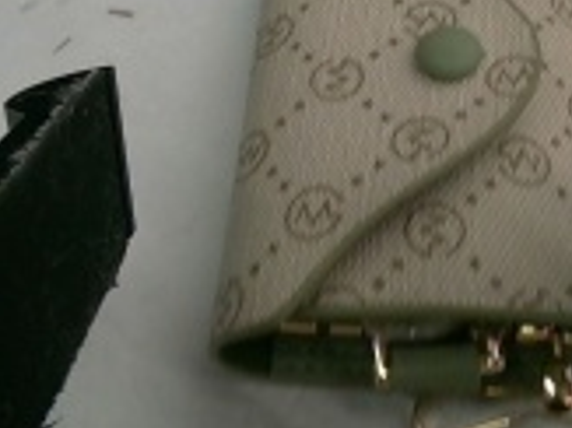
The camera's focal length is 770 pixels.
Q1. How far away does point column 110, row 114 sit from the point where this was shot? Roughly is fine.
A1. Relative to the camera, point column 110, row 114 sits at a depth of 101 mm.

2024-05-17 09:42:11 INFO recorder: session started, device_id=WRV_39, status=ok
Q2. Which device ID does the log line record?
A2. WRV_39

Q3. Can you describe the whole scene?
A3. A beige pouch printed with circled letters and dotted diagonal lines lies on a pale grey surface, its curved flap edged in green and fastened with a round snap. Gold-coloured metal fittings show along its open lower edge. A dark, angular gripper finger comes in from the left, and a few small dark marks are on the surface near the top left.

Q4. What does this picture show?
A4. A beige patterned pouch with green trim and gold-coloured metal hardware lies on a pale surface, with a dark gripper finger at the left.

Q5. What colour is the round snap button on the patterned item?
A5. Green

